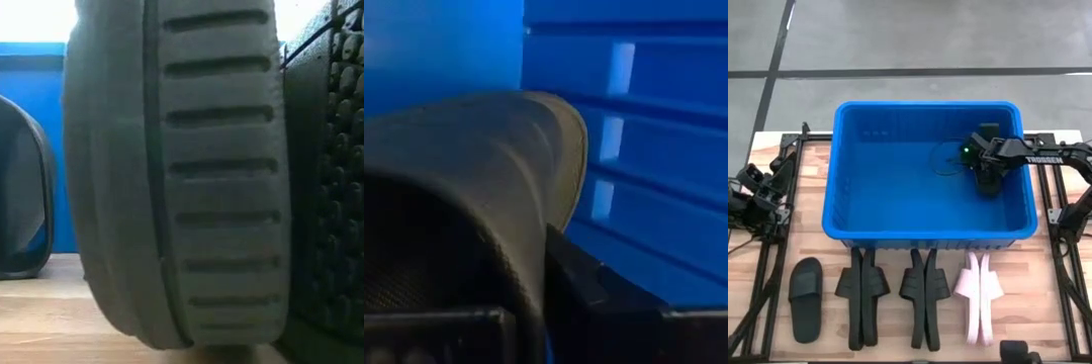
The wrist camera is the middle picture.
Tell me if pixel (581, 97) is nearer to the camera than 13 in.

yes

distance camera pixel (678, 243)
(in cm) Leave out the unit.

14.3

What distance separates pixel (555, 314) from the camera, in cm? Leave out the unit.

8.1

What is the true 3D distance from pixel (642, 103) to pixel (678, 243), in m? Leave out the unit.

0.059

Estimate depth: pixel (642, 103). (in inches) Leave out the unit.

5.4

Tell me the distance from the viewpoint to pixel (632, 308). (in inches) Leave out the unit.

2.3

